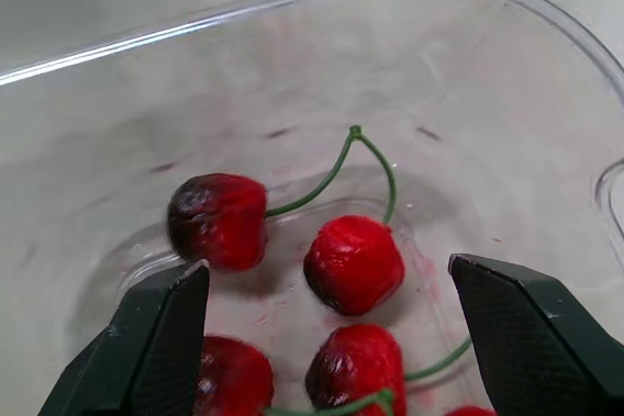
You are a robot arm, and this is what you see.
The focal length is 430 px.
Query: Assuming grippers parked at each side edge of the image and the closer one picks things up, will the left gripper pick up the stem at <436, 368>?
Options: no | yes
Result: no
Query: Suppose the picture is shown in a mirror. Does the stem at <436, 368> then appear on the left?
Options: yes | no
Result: yes
